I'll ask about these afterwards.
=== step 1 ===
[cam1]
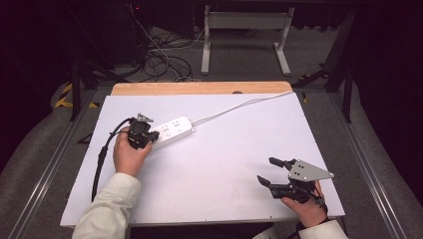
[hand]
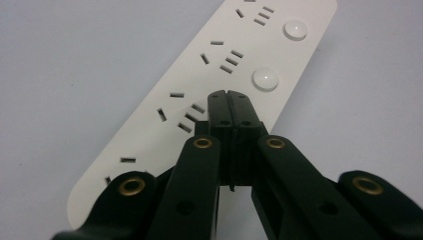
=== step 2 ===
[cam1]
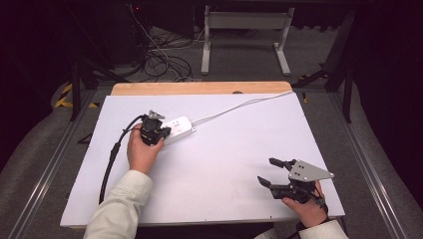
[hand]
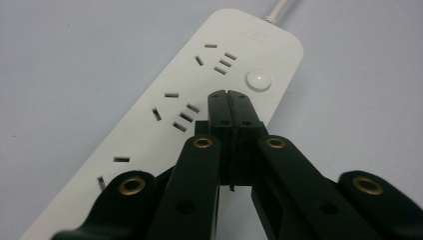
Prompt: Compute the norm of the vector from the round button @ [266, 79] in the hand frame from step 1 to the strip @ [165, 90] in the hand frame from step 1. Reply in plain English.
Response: Straight line: 60 millimeters.

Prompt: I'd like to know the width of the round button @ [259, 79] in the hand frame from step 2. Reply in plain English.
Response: Approximately 15 millimeters.

